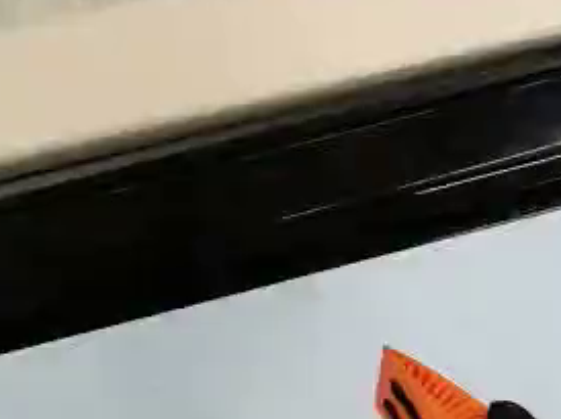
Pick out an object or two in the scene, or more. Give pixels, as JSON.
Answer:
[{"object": "cream strip", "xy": [119, 43]}]

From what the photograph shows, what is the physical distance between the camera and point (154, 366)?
871 mm

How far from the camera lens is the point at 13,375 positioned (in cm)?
81.0

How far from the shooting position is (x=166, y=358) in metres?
0.88

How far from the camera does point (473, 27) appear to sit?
0.14 metres

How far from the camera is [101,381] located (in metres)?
0.85

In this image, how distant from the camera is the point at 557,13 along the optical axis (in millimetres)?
139

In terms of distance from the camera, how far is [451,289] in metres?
1.01
